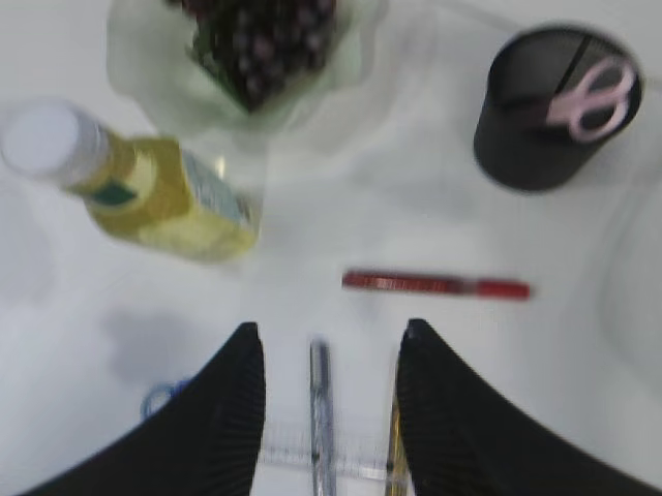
**Question:** If a sheet slid horizontally across the camera's lens and covered the silver glue pen seen at <320, 413> before the red glue pen seen at <434, 284>, which side did it come in from, left or right?
**Answer:** left

**Question:** Measured horizontally, which side edge of the photo is a longer distance from the red glue pen seen at <434, 284>: left or right?
**Answer:** left

**Question:** With y pointing up, when moving the mouse from the red glue pen seen at <434, 284> to the silver glue pen seen at <320, 413>, is the vertical offset negative or positive?
**Answer:** negative

